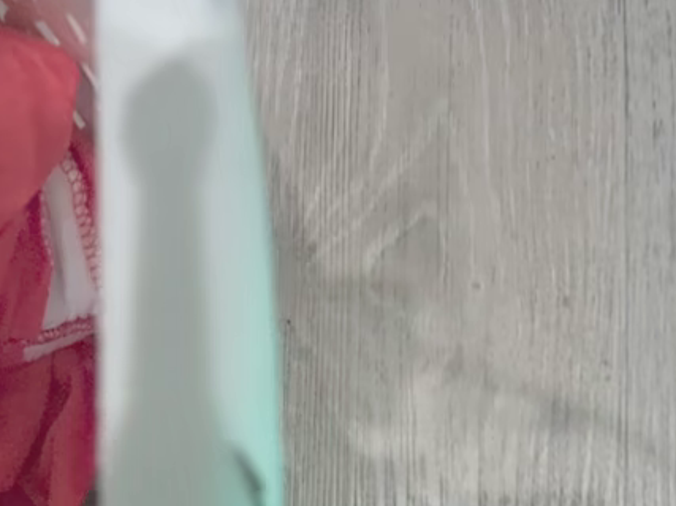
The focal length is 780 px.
- the spot at (594, 441) depth from viewpoint: 27.9 centimetres
- depth at the spot at (605, 219): 29.6 centimetres
- range the spot at (668, 476) to the spot at (602, 310): 5.9 centimetres
- distant one of the spot at (53, 101), the spot at (537, 43): The spot at (537, 43)
- the spot at (668, 476) depth (from camera): 27.9 centimetres
